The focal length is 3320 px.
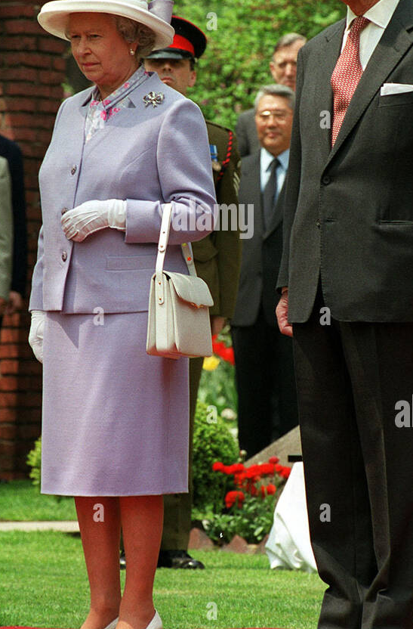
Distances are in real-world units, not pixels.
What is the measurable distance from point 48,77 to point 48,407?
44.5 feet

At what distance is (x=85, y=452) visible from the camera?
10.5 m

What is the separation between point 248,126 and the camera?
21.5 meters

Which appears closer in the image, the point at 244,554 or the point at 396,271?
the point at 396,271

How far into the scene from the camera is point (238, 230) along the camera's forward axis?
15.3 meters

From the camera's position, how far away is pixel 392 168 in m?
10.4

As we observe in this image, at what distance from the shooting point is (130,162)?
10657 millimetres

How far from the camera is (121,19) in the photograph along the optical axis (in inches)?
428

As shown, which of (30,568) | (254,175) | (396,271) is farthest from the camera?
(254,175)

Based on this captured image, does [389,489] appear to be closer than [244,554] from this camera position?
Yes

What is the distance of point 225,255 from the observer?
15.3 metres

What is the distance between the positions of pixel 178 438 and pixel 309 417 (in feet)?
1.40

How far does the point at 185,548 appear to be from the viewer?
15.7 metres

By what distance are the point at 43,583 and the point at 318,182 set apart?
3.88 m

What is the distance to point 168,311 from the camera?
33.5 feet

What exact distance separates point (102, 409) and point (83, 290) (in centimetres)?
40

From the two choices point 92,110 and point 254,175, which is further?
point 254,175

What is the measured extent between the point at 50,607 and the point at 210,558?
4.07 metres

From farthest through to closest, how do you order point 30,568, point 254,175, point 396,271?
1. point 254,175
2. point 30,568
3. point 396,271

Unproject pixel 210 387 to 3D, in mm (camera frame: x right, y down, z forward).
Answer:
(31, 607, 27687)

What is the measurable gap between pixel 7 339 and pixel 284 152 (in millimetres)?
5039

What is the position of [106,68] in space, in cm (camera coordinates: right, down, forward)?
(-33, -80, 1085)

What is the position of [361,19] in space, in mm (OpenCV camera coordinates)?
(507, -965, 10858)
